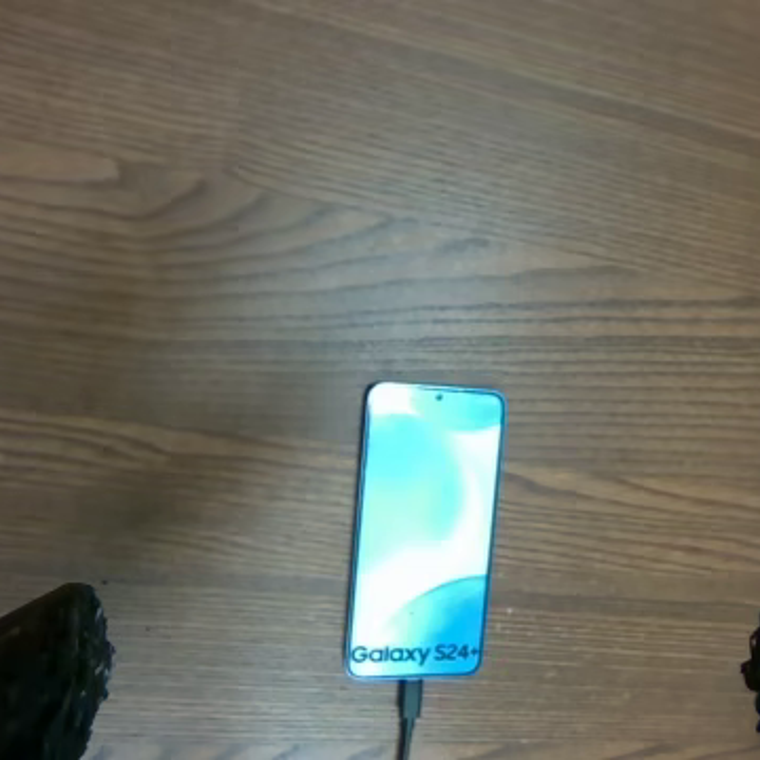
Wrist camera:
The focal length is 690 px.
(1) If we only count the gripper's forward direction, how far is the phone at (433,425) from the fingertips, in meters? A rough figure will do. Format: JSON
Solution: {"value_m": 0.25}
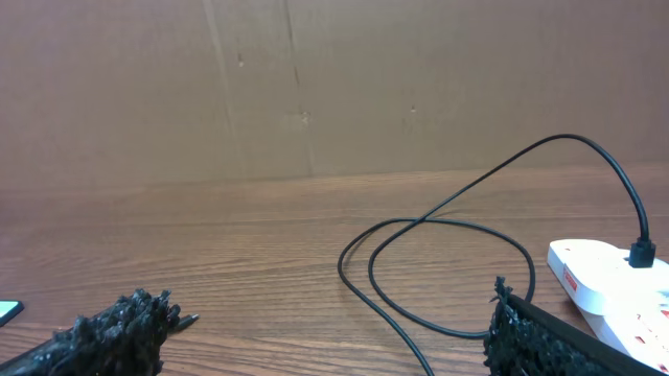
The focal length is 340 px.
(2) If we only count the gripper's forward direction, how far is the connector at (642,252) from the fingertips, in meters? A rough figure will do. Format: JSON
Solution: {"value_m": 0.14}
